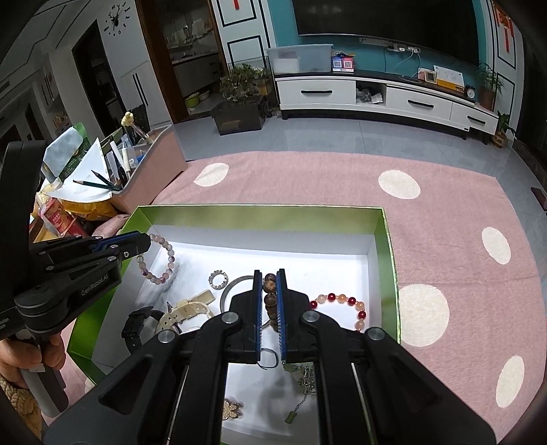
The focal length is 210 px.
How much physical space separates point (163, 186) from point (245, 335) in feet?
1.278

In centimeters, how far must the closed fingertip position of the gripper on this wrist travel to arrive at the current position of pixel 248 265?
10.9

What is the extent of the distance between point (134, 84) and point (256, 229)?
2.946 metres

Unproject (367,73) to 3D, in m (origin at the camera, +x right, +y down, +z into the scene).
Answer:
(0.753, -1.160, 1.211)

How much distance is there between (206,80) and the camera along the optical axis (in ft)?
9.105

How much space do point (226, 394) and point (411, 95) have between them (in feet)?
6.016

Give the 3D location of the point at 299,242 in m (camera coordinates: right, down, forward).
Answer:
(0.030, 0.021, 0.217)

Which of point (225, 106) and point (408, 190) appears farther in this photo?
point (225, 106)

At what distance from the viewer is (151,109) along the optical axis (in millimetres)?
2120

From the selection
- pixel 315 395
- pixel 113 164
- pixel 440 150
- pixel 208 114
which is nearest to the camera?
pixel 315 395

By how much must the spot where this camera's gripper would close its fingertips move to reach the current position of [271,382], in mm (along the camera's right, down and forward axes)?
(0, 104, 17)

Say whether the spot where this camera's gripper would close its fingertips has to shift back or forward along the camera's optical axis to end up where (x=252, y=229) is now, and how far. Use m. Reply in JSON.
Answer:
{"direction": "forward", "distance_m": 0.087}

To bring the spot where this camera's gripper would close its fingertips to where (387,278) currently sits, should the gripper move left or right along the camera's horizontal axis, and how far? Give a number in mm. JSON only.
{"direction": "right", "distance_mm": 85}

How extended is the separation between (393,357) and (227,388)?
165 mm

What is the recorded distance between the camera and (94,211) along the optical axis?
0.996 ft

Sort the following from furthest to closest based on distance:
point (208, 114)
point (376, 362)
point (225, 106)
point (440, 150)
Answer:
point (208, 114) → point (225, 106) → point (440, 150) → point (376, 362)

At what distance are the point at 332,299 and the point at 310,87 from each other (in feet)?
5.238

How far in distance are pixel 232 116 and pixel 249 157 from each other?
1.343 m

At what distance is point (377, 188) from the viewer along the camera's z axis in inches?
11.25

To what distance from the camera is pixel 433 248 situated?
0.200 m

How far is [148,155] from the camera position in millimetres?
326

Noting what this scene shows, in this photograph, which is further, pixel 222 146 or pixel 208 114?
pixel 208 114

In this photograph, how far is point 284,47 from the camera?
1142 mm

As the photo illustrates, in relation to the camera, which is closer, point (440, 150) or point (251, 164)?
point (251, 164)

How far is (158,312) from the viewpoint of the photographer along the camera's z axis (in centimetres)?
17.4

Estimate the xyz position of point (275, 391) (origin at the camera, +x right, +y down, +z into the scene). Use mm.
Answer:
(4, 147, 139)

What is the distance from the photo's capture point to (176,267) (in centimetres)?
24.8
